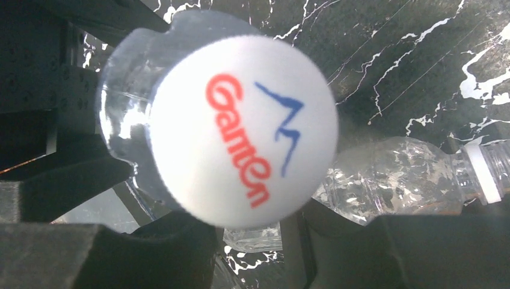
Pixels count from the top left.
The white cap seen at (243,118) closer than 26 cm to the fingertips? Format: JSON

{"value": true}

